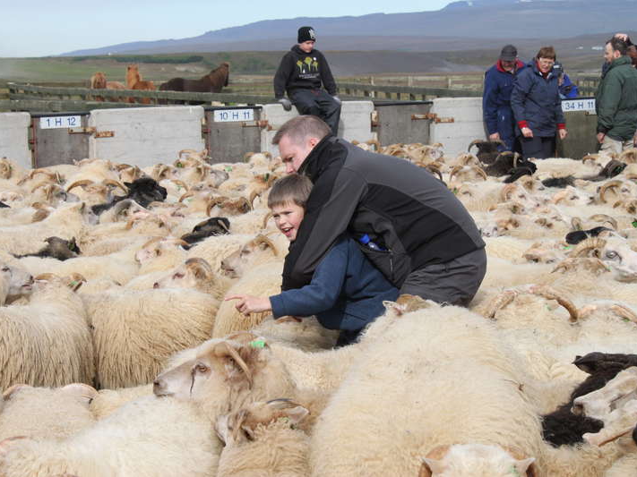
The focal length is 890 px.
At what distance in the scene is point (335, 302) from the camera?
4.92m

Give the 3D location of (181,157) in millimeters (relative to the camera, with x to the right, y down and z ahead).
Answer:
(-2206, -1298, 14275)

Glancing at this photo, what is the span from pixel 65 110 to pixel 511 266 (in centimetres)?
1496

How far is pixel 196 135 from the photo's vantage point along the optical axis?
15.0m

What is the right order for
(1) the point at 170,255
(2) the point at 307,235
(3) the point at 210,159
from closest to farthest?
(2) the point at 307,235 → (1) the point at 170,255 → (3) the point at 210,159

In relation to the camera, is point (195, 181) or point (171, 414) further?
point (195, 181)

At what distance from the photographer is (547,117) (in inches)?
538

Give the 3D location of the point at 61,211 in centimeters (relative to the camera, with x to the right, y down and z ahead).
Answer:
(-264, -28, 913)

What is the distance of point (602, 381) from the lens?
13.9 ft

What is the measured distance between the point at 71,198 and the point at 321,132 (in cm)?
598

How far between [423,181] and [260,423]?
1967 millimetres

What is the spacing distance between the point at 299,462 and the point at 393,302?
1213mm

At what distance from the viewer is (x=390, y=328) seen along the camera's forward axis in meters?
4.21

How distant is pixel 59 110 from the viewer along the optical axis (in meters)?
19.6

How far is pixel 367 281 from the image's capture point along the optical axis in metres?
5.06

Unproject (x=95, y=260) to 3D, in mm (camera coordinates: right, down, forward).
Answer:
(-1957, 196, 7785)

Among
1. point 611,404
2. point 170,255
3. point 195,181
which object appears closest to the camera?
point 611,404

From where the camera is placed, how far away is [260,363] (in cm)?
414

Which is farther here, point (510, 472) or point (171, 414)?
point (171, 414)

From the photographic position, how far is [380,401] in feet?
11.8

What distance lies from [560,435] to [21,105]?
696 inches

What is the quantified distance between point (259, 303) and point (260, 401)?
2.50 ft

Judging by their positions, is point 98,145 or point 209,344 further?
point 98,145
